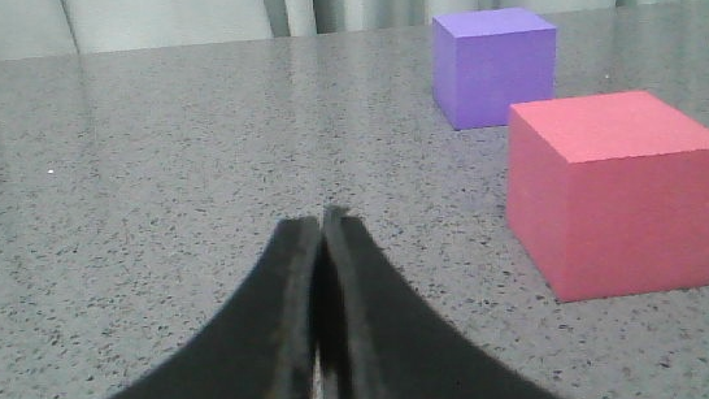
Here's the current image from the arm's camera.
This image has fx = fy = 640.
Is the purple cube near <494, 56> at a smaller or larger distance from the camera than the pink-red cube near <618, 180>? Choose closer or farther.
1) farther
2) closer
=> 1
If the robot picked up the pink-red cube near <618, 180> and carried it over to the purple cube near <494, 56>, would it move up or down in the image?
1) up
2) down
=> 1
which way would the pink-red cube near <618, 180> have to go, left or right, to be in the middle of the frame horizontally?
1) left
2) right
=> 1
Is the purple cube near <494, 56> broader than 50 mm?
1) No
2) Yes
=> 2
